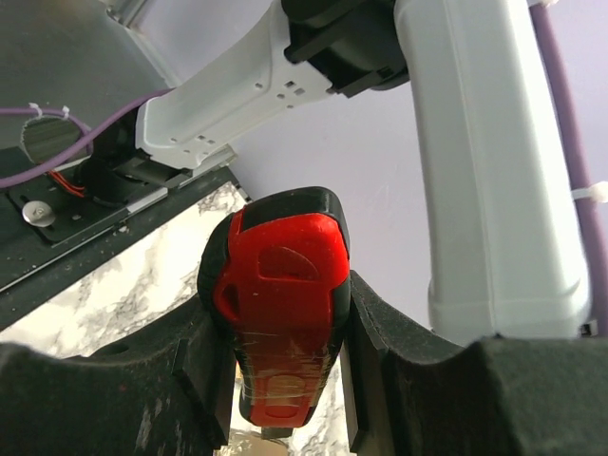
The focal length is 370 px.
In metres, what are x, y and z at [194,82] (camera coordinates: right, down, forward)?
(-0.097, -0.127, 0.318)

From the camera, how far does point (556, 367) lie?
0.032 meters

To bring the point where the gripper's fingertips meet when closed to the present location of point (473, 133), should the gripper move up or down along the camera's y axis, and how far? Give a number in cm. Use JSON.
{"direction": "up", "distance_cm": 6.0}

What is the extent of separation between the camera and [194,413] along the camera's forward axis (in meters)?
0.083

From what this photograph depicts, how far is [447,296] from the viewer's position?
142 millimetres

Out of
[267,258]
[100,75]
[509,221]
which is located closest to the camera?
[267,258]

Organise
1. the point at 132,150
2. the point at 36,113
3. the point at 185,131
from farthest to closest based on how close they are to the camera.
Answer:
the point at 36,113 → the point at 132,150 → the point at 185,131

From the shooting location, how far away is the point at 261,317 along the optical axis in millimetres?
97

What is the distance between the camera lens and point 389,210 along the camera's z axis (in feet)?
2.166

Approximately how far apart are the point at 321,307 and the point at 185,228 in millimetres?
481

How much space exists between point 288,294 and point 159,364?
0.112ft

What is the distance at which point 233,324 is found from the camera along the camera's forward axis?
3.90 inches

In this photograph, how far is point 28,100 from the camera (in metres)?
0.436

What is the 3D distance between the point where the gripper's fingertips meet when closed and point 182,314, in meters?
0.059

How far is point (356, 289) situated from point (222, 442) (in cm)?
6.0

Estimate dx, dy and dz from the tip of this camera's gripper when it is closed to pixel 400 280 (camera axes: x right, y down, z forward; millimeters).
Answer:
(185, 77, 566)

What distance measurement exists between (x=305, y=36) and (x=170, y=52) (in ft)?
1.767

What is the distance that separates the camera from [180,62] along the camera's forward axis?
66.2 centimetres

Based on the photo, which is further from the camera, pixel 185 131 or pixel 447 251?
pixel 185 131

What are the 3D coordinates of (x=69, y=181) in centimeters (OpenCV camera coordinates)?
(-27.4, -5.6, 42.6)

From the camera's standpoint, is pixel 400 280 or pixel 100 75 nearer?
pixel 100 75

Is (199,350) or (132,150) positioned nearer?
(199,350)

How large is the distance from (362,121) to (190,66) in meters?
0.323

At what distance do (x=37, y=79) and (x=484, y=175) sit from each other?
538 mm

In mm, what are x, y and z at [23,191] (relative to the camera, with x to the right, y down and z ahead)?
(-295, -41, 383)

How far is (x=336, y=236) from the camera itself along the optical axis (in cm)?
8.3

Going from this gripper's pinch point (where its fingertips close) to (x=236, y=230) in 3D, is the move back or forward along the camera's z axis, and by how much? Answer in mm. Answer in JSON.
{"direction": "back", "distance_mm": 64}
